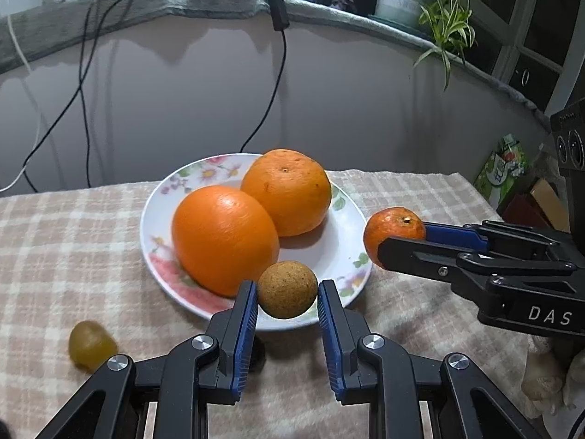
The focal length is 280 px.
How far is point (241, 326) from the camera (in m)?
0.090
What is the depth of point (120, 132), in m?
0.357
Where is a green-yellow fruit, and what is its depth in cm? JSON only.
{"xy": [91, 345], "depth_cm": 11.8}
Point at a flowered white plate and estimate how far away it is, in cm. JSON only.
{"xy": [344, 253], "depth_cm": 21.8}
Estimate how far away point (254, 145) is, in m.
0.455
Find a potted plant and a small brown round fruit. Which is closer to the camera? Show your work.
Potted plant: at (409, 1), depth ≈ 38.0 cm
Small brown round fruit: at (287, 289), depth ≈ 11.0 cm
Compare the depths: 11.0 < 38.0
Answer: small brown round fruit
